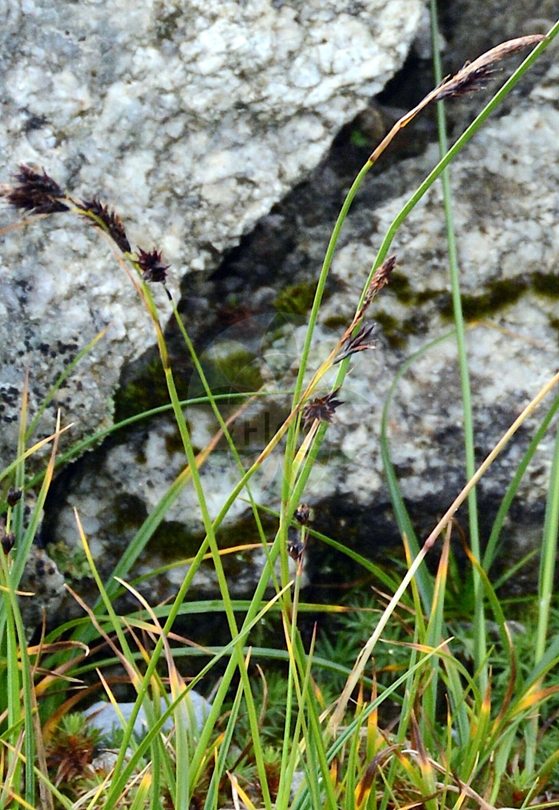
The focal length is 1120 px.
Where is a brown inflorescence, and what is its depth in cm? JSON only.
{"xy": [106, 220], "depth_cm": 19.7}
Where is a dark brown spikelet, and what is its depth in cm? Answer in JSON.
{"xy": [482, 68], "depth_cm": 20.1}
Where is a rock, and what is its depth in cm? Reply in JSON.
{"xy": [113, 722], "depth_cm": 29.7}
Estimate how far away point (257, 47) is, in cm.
31.9
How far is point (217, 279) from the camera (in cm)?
33.8
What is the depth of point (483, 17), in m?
0.354
